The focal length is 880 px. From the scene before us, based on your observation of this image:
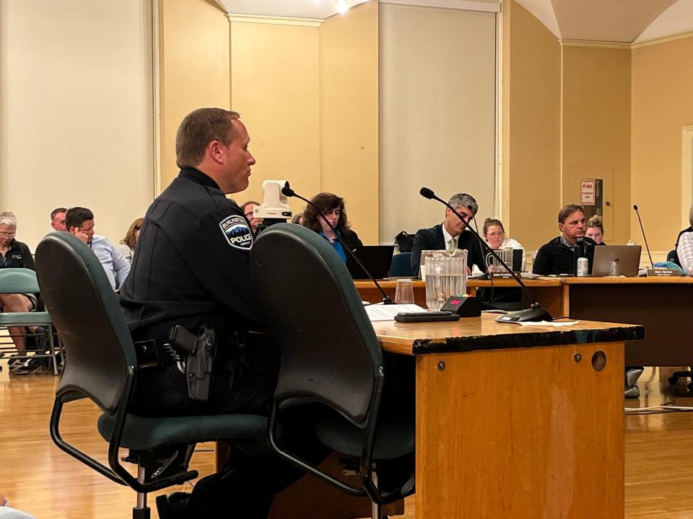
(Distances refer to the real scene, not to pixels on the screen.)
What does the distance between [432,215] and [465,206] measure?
3658 mm

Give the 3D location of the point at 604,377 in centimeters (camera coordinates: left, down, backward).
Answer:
(-58, 26, -197)

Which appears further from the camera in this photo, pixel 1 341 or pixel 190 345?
pixel 1 341

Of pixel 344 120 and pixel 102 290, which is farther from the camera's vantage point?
pixel 344 120

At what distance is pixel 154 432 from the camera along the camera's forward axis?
202 centimetres

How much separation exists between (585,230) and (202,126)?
412cm

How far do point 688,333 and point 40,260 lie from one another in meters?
3.85

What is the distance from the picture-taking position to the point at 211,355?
2.06 metres

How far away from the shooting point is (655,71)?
9.43m

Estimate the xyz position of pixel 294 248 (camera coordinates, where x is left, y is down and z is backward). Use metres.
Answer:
(0.11, -0.02, -1.82)

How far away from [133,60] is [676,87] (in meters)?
5.51

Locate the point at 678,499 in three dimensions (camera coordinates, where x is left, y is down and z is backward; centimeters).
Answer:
(-118, 85, -313)

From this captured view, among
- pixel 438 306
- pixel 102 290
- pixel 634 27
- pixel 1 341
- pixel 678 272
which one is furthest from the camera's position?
pixel 634 27

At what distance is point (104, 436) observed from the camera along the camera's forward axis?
7.02ft

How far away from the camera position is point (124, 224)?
8.21 m

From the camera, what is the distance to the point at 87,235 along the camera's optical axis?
249 inches

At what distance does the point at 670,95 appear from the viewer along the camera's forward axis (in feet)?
30.5

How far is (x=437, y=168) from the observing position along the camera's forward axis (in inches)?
363

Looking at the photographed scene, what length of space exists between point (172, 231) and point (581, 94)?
8.14m

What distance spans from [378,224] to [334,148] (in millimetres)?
873

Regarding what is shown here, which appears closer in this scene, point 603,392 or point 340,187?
point 603,392

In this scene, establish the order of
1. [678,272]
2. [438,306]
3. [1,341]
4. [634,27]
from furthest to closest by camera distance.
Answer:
[634,27]
[1,341]
[678,272]
[438,306]

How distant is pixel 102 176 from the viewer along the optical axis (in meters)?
8.18
